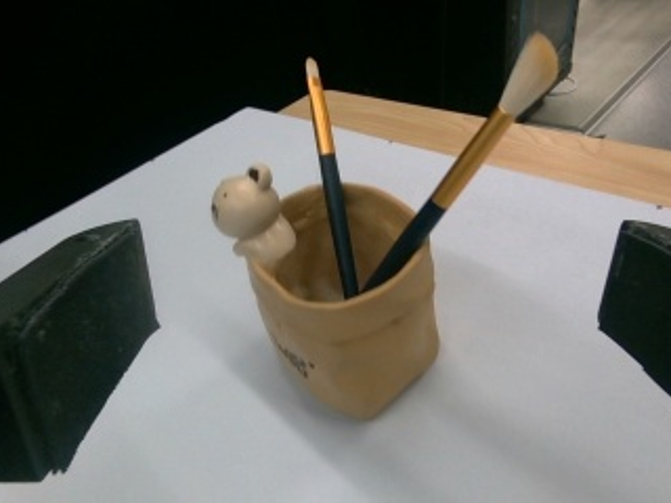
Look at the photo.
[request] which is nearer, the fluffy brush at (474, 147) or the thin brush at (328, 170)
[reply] fluffy brush
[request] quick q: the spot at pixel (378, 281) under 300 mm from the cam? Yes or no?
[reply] Yes
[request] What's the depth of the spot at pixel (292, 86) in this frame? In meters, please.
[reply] 1.356
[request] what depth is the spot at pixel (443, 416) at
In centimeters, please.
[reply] 19.2
